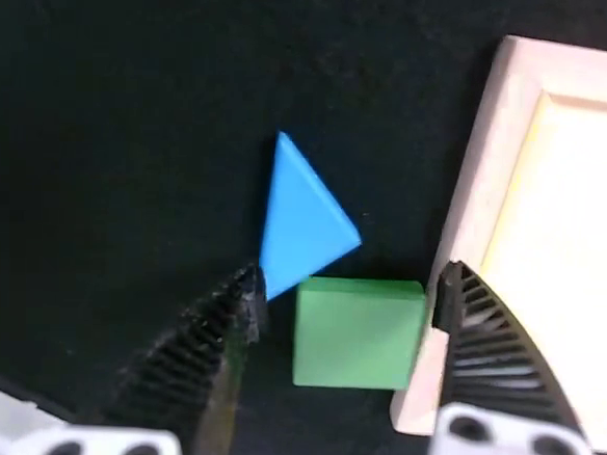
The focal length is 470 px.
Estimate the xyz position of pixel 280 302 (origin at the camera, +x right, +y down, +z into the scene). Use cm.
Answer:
(-0.7, 2.3, 14.3)

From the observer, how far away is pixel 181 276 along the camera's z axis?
136 mm

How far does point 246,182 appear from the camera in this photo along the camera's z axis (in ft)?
0.409

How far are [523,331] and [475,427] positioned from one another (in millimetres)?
30

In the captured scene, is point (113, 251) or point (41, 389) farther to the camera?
point (41, 389)

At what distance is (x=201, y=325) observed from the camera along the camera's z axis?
103 mm

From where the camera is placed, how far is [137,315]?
141 millimetres

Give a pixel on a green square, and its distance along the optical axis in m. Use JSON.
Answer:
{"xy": [358, 331], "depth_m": 0.137}

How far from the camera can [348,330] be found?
136 millimetres

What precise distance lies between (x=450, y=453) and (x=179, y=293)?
0.090 metres

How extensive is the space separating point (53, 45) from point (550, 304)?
0.150 metres

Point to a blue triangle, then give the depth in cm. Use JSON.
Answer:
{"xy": [299, 217], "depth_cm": 12.3}

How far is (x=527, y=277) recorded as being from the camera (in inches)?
5.39

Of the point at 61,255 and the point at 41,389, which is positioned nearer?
the point at 61,255

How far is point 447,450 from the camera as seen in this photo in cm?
7.2

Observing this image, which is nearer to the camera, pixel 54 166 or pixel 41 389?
pixel 54 166

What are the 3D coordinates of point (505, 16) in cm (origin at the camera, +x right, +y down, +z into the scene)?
(4.7, -4.9, 10.8)

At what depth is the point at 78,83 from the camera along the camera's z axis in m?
0.111
